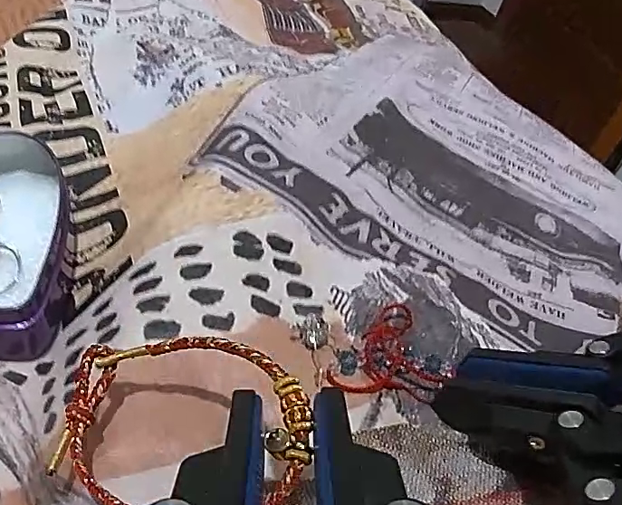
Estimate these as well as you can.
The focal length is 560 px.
depth of point (x=526, y=14)
A. 3632 mm
B. 1927 mm
B

the depth at point (x=192, y=12)?
A. 185 mm
B. 1943 mm
C. 888 mm
D. 406 mm
D

How far off is point (x=595, y=223) from whoever took this picture?
A. 606 mm
B. 301 mm
B

distance from camera to point (x=520, y=170)?
A. 169 mm
B. 88 mm
C. 46 mm
D. 325 mm
D

How far do you reckon point (x=443, y=438) is from point (x=614, y=448)?
A. 60 mm
B. 103 mm
C. 21 mm
D. 35 mm
A

Who's farther from the camera here, point (x=614, y=448) or point (x=443, y=438)?
A. point (x=443, y=438)
B. point (x=614, y=448)
A

How far is point (x=179, y=456) from me, looking through this camera?
A. 228 mm
B. 353 mm
C. 95 mm
D. 147 mm
D

Straight-line distance, point (x=520, y=170) to point (x=179, y=456)?
A. 805 mm
B. 463 mm
C. 267 mm
D. 1399 mm
C

